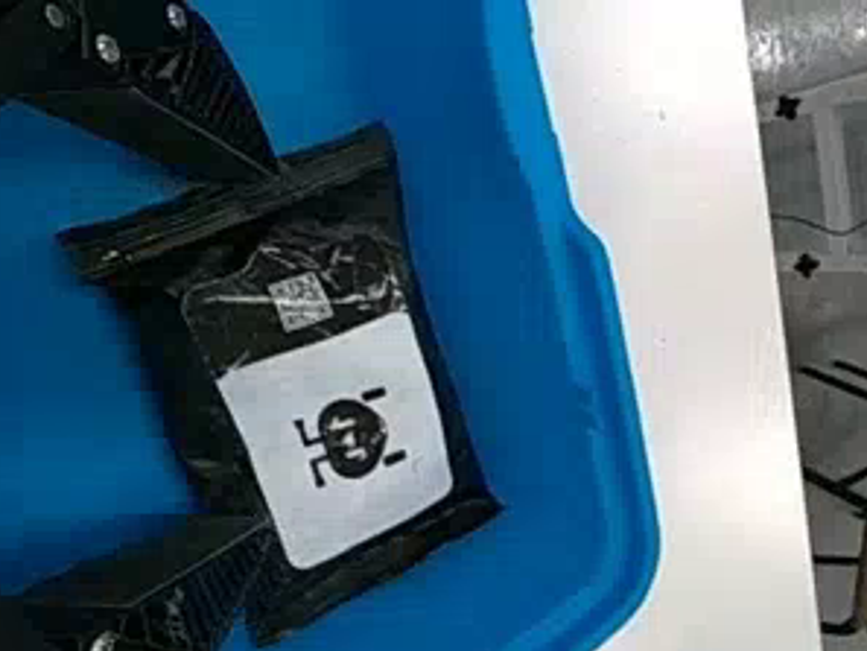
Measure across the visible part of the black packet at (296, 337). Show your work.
Real span: about 13.3 cm
Opposite edges: (224, 187), (409, 568)
Apparent span = sqrt((409 - 224)^2 + (568 - 187)^2) = 424 px
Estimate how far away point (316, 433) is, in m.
0.186
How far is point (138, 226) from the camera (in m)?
0.163
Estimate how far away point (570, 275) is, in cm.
17.8
